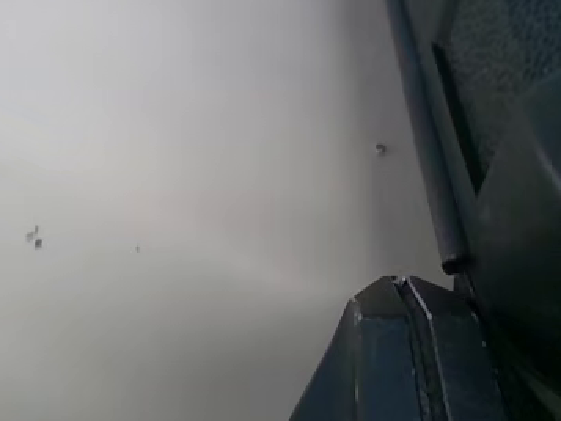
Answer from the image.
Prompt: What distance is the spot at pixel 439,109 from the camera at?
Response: Roughly 9.9 cm.

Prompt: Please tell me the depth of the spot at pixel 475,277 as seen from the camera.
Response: Roughly 8.2 cm.

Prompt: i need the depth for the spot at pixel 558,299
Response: Roughly 6.3 cm.

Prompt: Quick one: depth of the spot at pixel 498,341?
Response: Roughly 7.1 cm.

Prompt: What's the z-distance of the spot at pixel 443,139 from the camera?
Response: Roughly 9.5 cm.

